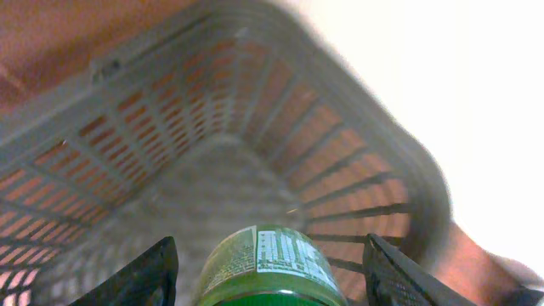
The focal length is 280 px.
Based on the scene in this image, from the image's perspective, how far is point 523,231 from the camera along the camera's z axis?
47.8cm

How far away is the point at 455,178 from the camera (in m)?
0.506

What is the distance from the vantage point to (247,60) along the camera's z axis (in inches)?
11.76

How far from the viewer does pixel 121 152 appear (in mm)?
297

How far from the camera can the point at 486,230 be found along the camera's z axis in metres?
0.536

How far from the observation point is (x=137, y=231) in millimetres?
398

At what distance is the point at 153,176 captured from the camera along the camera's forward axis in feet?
1.340

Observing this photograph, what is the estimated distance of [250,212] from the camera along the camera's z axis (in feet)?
1.454

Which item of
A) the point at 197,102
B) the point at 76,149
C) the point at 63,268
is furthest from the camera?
the point at 63,268

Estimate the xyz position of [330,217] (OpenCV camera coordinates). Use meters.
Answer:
(0.081, 0.090, 0.389)

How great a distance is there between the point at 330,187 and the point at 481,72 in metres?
0.249

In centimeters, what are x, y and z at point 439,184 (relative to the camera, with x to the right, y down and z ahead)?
(14.2, 2.6, 23.2)

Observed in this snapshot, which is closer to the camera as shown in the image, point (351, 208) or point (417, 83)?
point (351, 208)

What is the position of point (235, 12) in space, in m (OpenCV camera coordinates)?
(-0.035, -0.130, 0.253)

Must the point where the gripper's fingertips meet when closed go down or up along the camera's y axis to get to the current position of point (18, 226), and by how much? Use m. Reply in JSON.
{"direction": "down", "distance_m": 0.035}

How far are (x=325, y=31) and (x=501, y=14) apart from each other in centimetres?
25.4

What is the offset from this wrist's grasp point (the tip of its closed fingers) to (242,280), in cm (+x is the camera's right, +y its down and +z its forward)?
(-0.7, 0.0, -2.1)

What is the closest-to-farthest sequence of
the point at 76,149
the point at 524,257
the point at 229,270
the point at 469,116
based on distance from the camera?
the point at 229,270
the point at 76,149
the point at 469,116
the point at 524,257

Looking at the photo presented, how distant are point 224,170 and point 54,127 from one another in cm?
26.9

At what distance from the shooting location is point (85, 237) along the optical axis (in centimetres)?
37.3

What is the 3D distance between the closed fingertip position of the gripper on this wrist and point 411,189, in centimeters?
19.6

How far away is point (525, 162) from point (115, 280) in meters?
0.524

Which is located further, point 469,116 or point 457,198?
point 457,198

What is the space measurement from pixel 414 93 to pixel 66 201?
50.0cm

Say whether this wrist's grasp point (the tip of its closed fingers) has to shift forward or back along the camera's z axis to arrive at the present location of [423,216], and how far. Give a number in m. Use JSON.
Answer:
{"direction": "forward", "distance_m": 0.138}

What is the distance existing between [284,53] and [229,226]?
27.6 cm

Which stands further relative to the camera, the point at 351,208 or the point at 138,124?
the point at 351,208
